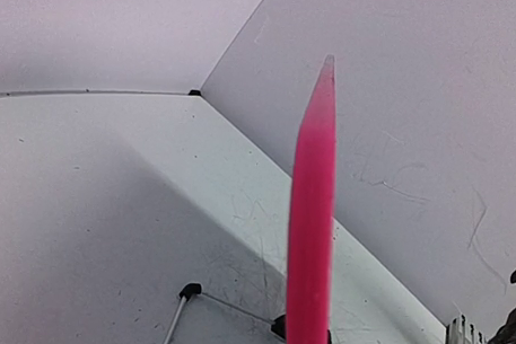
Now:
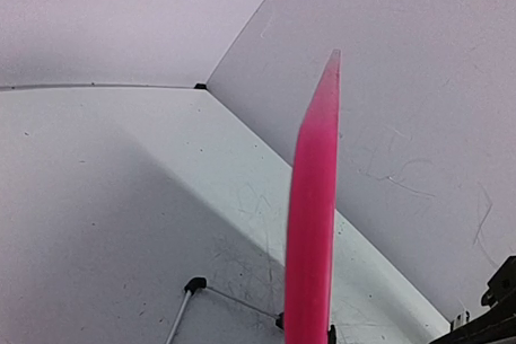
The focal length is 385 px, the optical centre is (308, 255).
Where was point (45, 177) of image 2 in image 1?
[40, 183]
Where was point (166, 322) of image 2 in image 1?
[161, 327]
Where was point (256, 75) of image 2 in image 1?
[251, 80]
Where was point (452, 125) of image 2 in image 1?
[446, 130]
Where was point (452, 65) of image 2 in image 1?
[445, 70]
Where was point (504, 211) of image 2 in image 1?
[498, 214]
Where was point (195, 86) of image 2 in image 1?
[190, 92]
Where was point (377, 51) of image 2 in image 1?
[371, 56]
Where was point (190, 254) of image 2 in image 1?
[185, 260]
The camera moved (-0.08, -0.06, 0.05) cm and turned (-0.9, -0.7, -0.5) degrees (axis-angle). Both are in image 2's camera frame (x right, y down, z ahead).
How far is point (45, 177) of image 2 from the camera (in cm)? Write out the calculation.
Match in image 1: (40, 183)
Lens distortion: too large to triangulate
Estimated depth ≈ 32.7 cm
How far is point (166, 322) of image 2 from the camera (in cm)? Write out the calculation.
Match in image 1: (161, 327)
Lens distortion: too large to triangulate
Estimated depth ≈ 32.2 cm
